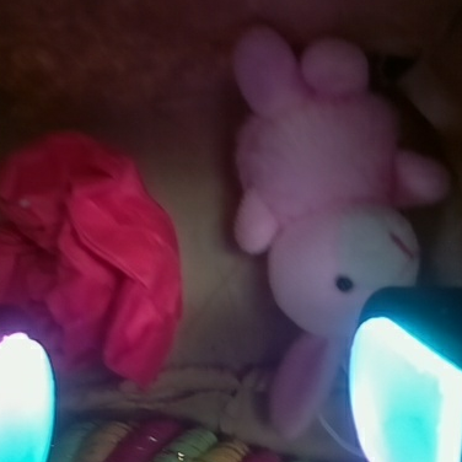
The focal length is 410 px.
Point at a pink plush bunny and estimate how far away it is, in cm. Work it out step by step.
Pixel: (327, 176)
Opposite edges: (235, 232), (412, 231)
Span in pixels = √((412 - 235)² + (232 - 231)²) = 177 px
Actual span ≈ 4.6 cm
Distance = focal length · actual span / span in pixels = 410 · 4.6 / 177 = 10.7 cm
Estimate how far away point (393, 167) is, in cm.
10.8
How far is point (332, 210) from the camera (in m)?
0.105
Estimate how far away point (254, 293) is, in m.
0.136
